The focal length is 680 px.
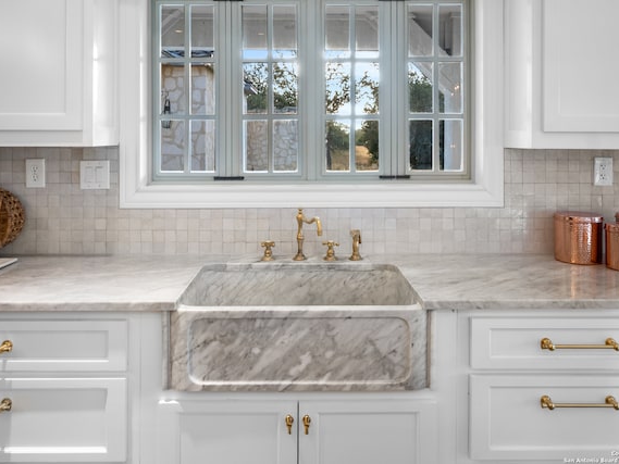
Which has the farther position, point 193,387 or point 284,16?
point 284,16

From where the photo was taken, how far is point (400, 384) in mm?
1884

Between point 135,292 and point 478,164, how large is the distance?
4.60 ft

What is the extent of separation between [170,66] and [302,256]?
936mm

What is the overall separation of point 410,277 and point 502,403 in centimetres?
49

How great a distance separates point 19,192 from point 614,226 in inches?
83.8

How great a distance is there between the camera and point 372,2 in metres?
2.68

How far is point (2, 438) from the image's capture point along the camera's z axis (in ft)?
6.11

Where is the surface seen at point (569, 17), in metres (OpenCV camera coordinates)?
(0.85, -0.70, 2.23)

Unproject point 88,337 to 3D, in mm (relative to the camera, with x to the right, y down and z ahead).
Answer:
(-606, 289, 1866)

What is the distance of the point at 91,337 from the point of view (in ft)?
6.12

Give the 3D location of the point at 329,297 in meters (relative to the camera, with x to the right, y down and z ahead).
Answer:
(0.07, 0.23, 2.44)

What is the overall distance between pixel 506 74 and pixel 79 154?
162 centimetres

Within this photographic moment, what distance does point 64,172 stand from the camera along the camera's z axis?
256cm

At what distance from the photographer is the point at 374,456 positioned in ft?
6.16

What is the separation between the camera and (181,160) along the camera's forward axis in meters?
2.71

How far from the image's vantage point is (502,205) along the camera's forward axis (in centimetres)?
260

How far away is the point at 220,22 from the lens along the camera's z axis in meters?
2.67

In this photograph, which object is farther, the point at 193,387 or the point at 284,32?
the point at 284,32

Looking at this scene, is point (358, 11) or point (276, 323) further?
point (358, 11)

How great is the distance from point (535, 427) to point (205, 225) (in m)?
1.36
